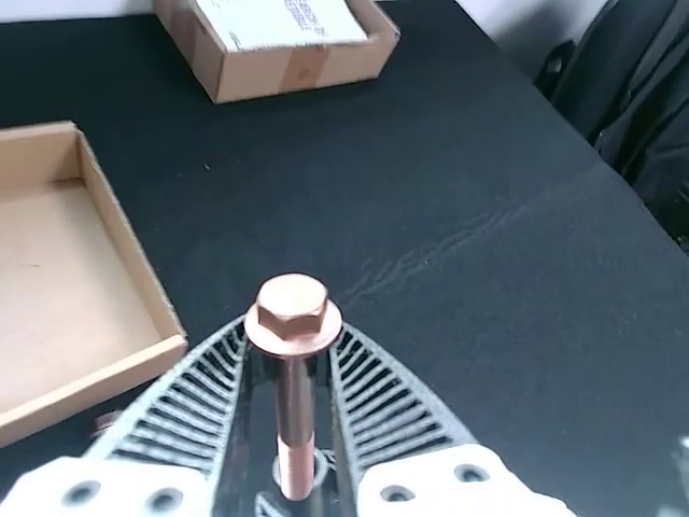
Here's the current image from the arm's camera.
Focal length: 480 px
- Of the spot at pixel [226, 98] and the spot at pixel [320, 367], which lies nearer to the camera? Return JSON.
- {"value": "spot at pixel [320, 367]"}
- From the camera, how far is the spot at pixel [57, 231]? Answer in centimeters. Return JSON.
- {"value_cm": 29.6}
- How long would a straight line from the spot at pixel [419, 338] to the spot at pixel [57, 231] be? Answer in centimeters. Return JSON.
- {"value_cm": 24.3}
- How far away from the viewer does the spot at pixel [162, 227] sit? Answer in centimeters. Return JSON.
- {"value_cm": 31.7}
- Depth reading at the spot at pixel [255, 219]? Answer in centimeters. Return JSON.
- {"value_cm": 34.4}
- distance from camera to the spot at pixel [419, 338]? Answer in centimeters. Return JSON.
- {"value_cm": 34.3}
- what's the real distance the spot at pixel [162, 227] to the spot at pixel [255, 219]
Answer in centimeters. Return JSON.
- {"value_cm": 6.3}
